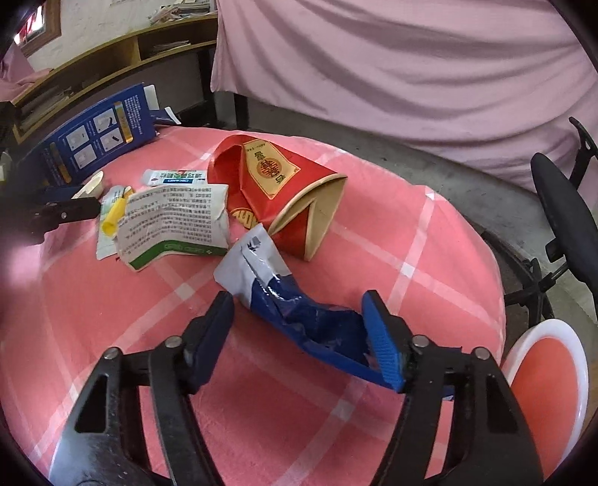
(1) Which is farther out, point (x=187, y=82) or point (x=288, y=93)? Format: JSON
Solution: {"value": "point (x=187, y=82)"}
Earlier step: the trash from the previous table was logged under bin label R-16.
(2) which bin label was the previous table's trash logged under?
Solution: It was logged under bin label R-16.
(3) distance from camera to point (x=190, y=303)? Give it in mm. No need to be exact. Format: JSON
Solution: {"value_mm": 110}
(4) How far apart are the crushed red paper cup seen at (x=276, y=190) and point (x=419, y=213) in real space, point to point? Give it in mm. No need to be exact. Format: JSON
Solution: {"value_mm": 117}
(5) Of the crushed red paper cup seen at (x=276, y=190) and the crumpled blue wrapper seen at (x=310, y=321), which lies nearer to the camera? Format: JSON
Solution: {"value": "crumpled blue wrapper"}
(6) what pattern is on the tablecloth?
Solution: It has pale stripes crossing in a plaid-style check.
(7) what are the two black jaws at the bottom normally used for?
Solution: Gripping and picking up objects
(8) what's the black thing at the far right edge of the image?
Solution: It's an office chair.
